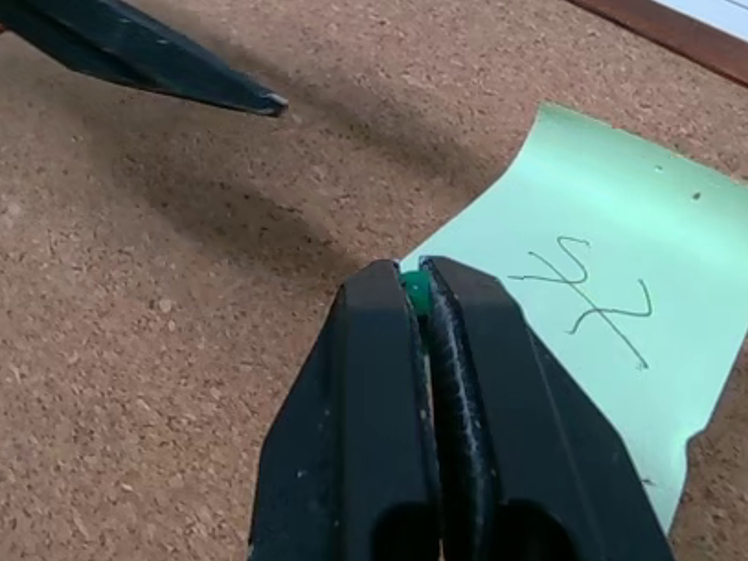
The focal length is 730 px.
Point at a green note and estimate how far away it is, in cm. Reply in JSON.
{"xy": [634, 254], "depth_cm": 13.0}
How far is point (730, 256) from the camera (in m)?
0.130
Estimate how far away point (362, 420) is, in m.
0.065
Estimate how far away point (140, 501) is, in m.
0.161
